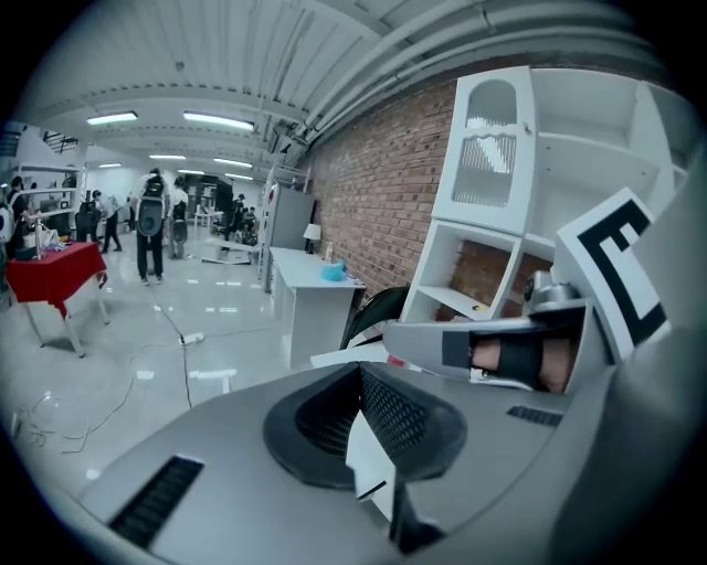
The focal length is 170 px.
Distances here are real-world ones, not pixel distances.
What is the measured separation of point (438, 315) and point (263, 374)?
1.297 meters

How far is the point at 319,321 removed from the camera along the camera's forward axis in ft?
4.018

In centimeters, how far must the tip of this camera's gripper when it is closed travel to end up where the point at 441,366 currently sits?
5.0

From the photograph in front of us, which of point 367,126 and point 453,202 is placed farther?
point 367,126

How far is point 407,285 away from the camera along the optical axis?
3.335 feet

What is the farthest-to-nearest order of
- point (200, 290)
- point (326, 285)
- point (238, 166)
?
point (238, 166) > point (200, 290) > point (326, 285)

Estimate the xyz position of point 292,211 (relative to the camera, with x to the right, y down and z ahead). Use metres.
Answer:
(-0.862, -0.930, 2.114)

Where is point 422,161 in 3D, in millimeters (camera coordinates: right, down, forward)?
(432, -755, 898)

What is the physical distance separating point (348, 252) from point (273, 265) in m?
0.969

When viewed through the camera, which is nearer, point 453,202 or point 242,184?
point 453,202

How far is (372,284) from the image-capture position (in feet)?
4.163

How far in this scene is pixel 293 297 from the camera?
3.708 feet

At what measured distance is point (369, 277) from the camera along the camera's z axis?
130.5 cm

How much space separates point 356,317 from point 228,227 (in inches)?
174.44

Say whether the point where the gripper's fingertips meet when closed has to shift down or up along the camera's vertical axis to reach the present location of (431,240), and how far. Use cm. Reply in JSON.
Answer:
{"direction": "up", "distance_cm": 19.2}

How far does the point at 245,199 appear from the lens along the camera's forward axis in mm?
3560

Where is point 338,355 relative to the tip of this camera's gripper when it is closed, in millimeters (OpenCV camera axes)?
(-63, 202, 412)

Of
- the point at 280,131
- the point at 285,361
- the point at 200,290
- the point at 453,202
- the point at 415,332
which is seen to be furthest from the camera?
the point at 280,131

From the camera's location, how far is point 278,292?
1767 millimetres

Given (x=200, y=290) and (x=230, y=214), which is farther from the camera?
(x=230, y=214)

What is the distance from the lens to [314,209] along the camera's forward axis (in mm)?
2359

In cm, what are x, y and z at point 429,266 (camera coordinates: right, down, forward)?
(27.5, -4.7, 58.9)

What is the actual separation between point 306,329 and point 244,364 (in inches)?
24.13

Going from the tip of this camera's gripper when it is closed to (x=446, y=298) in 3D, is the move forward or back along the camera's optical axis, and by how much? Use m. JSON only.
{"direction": "forward", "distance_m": 0.418}

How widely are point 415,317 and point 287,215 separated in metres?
2.114

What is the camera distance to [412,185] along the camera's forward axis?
973 mm

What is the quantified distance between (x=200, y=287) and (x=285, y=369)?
6.044 feet
